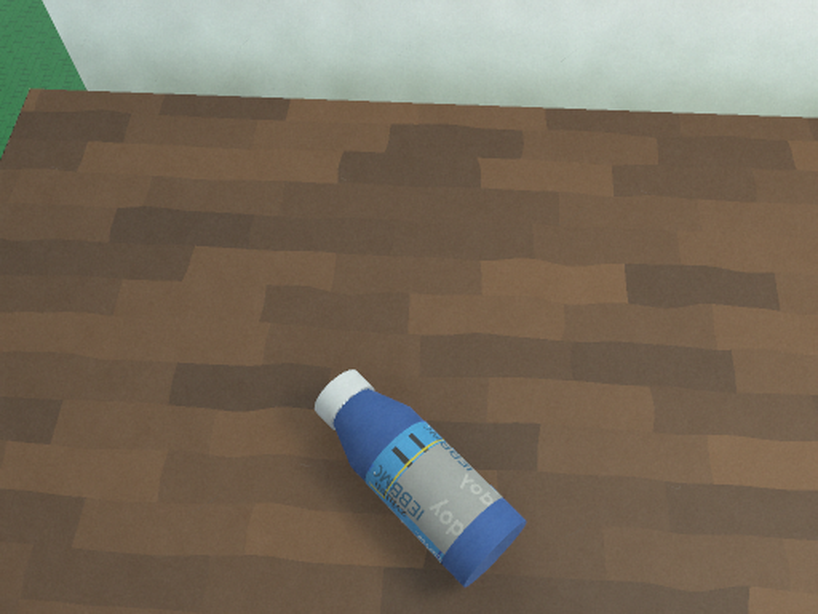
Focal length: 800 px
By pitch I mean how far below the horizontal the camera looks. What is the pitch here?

Around 60 deg

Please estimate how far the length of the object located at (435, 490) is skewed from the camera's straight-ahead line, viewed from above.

Around 41 deg

